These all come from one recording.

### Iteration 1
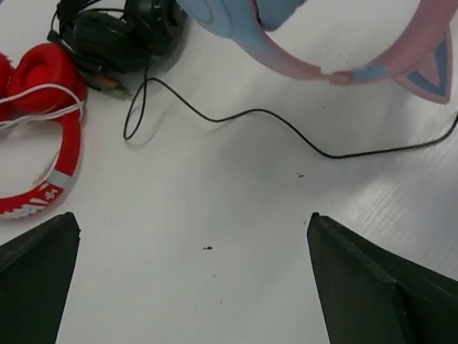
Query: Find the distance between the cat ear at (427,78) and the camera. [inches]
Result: 11.8

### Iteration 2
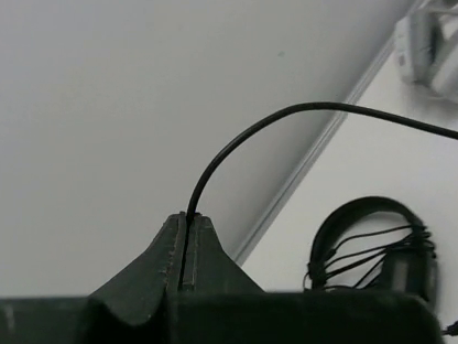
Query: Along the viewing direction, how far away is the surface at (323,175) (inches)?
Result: 28.1
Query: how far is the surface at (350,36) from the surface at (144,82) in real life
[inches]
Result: 14.9
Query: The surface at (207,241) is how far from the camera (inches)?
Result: 4.5

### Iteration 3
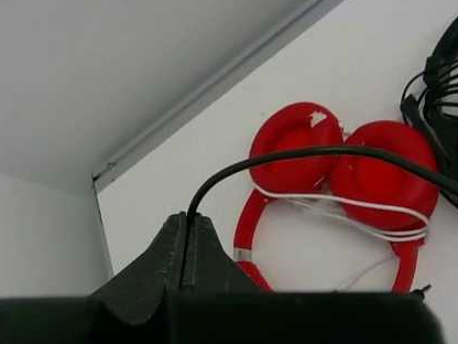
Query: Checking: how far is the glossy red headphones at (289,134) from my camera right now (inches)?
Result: 15.8
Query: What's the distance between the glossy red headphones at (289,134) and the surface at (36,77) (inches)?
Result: 11.9
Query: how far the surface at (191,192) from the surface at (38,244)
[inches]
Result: 9.9

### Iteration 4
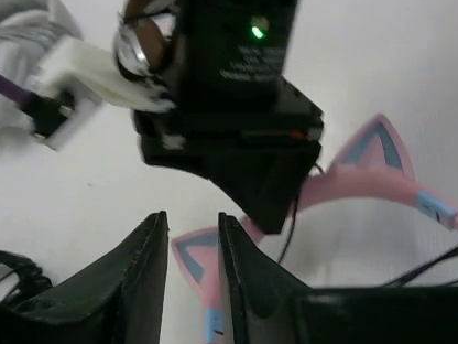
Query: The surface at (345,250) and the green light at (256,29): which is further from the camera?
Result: surface at (345,250)
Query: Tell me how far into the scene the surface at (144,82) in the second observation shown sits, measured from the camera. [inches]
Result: 24.3

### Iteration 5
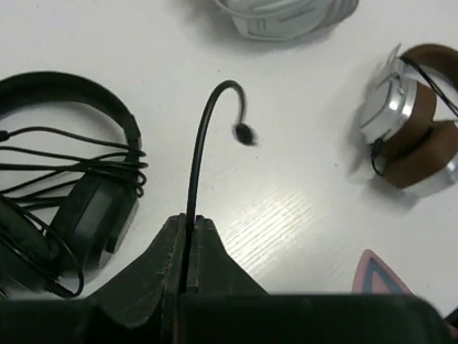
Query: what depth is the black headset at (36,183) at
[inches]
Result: 14.7
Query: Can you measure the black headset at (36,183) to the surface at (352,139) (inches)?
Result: 12.5
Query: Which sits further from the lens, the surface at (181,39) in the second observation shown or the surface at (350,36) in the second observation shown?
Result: surface at (350,36) in the second observation shown
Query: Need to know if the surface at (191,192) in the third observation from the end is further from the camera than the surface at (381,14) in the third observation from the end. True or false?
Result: True.
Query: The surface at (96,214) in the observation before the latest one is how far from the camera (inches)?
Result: 18.8
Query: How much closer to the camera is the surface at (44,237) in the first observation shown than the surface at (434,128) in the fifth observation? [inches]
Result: 11.6
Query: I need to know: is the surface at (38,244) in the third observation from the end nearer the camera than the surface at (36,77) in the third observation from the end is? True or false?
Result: False.
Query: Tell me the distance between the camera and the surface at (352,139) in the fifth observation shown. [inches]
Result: 18.3
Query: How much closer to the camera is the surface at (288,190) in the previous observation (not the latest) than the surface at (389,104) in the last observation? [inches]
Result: 5.7
